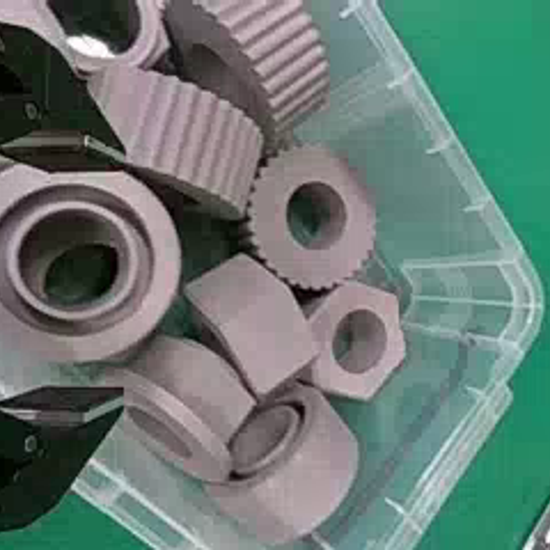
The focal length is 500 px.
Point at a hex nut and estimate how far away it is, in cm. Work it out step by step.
Location: (244, 303)
Edges: (217, 269), (297, 375)
Apparent span = √((297 − 217)² + (375 − 269)²) = 133 px
Physical span ≈ 8.5 cm
Distance = focal length × physical span ÷ apparent span = 500 × 8.5 ÷ 133 = 32.0 cm
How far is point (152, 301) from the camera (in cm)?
25.0
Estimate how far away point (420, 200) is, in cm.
36.1
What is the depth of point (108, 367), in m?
0.296
